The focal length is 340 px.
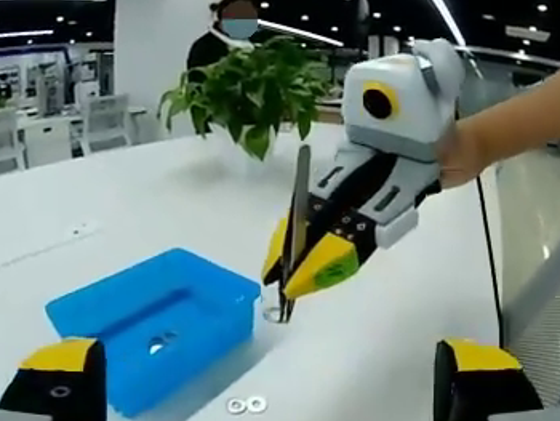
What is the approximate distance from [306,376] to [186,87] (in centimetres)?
69.9

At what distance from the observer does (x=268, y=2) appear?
171.23 inches

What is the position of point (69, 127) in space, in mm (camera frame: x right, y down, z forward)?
(-1681, -650, 2266)

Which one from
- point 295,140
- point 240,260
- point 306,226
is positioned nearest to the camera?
point 306,226

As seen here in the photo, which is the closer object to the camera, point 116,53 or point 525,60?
point 116,53

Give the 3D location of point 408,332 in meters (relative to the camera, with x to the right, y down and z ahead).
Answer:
(0.132, 0.126, 0.314)

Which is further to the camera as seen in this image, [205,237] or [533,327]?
[205,237]

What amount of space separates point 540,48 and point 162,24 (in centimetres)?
575.4

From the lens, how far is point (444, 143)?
216mm

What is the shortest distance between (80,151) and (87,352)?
3051 mm

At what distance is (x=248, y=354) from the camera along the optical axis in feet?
0.936

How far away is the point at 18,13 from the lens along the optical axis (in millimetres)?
3399

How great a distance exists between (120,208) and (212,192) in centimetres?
19.6

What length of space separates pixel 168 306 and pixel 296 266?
0.197 meters

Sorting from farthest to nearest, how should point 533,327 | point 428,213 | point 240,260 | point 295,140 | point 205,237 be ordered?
point 295,140 > point 428,213 > point 205,237 > point 240,260 > point 533,327

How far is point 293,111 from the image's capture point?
0.725 metres

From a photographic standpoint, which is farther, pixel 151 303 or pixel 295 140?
pixel 295 140

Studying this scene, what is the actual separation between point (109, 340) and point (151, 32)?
3.438 metres

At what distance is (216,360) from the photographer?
0.899ft

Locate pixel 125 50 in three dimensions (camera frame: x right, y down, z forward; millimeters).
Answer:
(-1718, -1774, 3180)

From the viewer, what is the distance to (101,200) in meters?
0.625

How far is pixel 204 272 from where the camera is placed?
34.0 cm

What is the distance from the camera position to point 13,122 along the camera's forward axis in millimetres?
1778
